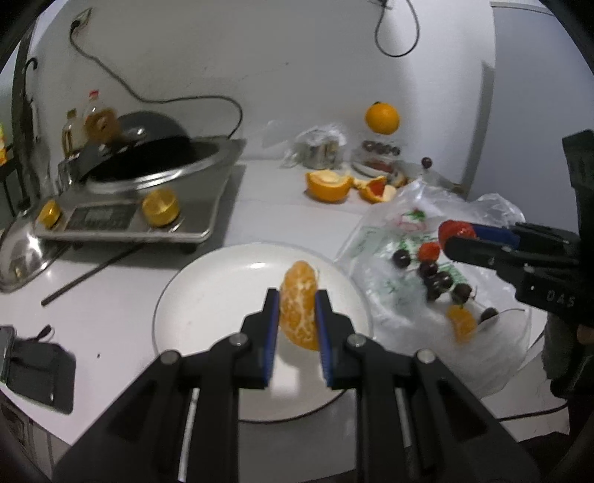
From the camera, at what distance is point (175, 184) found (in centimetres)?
26.5

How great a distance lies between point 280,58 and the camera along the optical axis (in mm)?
484

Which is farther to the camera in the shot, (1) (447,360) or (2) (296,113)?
(2) (296,113)

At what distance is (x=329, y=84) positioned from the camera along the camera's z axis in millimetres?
549

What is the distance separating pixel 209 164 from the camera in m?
0.324

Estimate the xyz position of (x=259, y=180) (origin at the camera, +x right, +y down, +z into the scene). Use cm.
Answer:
(-8.3, -13.6, 50.5)

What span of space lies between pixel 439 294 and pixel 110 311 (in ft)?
1.254

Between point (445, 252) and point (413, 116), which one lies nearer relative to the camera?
point (445, 252)

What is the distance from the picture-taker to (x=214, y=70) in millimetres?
469

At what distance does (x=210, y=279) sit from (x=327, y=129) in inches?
19.04

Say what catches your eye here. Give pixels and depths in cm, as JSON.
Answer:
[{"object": "orange segment", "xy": [298, 305], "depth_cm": 11.4}, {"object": "plate", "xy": [208, 297], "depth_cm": 21.1}]

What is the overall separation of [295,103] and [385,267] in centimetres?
53.0

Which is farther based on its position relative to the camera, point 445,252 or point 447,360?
point 447,360

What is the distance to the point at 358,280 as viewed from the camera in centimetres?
22.2

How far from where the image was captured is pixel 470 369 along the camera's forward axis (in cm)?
15.3

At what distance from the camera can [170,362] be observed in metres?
0.060

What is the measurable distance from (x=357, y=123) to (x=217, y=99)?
1.412 feet

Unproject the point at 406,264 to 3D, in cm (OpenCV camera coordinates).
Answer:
(15.0, 3.4, 28.1)
